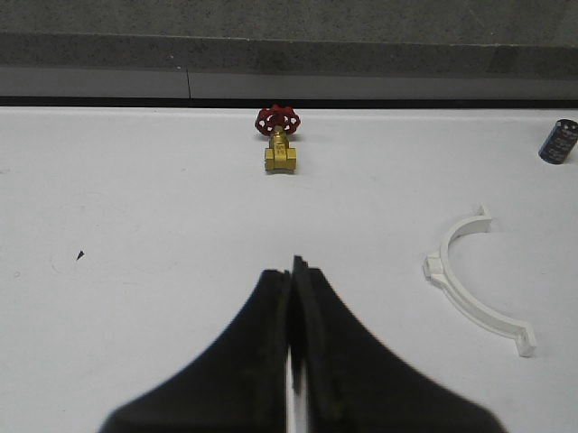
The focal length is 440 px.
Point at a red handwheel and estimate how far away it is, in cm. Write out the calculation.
Pixel: (274, 116)
Opposite edges: (255, 121), (298, 118)
Span in pixels = √((298 - 255)² + (121 - 118)²) = 43 px
Real span ≈ 5.0 cm
Depth = focal length × real span / span in pixels = 440 × 5.0 / 43 = 51.2 cm
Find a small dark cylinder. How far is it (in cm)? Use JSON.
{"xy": [563, 137], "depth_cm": 50.5}
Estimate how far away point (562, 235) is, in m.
0.436
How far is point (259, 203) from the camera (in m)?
0.463
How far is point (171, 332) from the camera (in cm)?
35.7
